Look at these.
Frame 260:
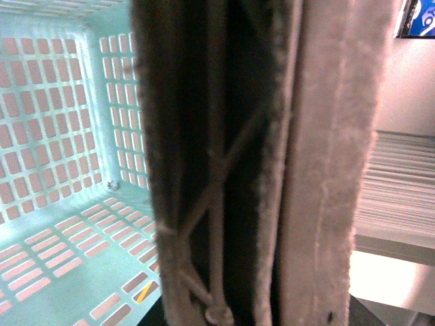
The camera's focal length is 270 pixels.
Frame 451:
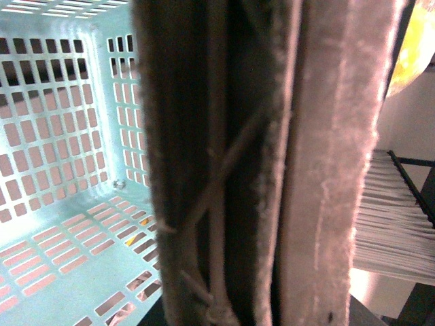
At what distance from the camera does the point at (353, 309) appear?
6 cm

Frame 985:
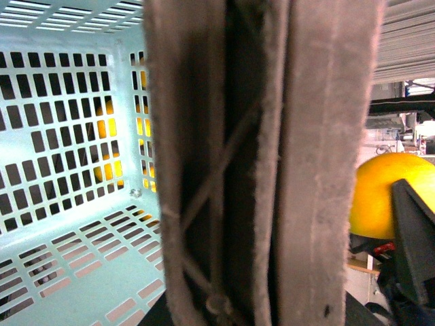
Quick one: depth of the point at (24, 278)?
28 cm

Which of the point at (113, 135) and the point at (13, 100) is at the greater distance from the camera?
the point at (113, 135)

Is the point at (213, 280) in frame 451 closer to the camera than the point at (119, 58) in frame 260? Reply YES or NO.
YES

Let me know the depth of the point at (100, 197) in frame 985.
30 cm

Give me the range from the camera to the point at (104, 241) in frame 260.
28 cm

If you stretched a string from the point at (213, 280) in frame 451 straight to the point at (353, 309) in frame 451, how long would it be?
3 cm

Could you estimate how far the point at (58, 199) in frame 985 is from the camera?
27 cm

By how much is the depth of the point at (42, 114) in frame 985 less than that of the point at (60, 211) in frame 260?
5 cm

